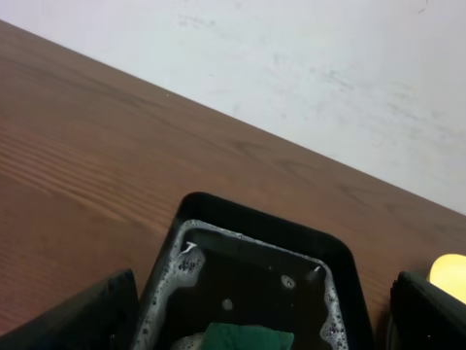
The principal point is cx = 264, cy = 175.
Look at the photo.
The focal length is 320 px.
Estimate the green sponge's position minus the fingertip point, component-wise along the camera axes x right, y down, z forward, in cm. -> -2.6, 8.2, 12.9
